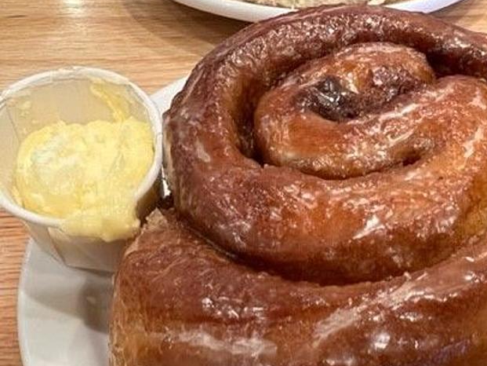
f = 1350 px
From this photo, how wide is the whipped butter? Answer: approximately 46 millimeters
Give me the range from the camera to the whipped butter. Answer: approximately 428 millimeters
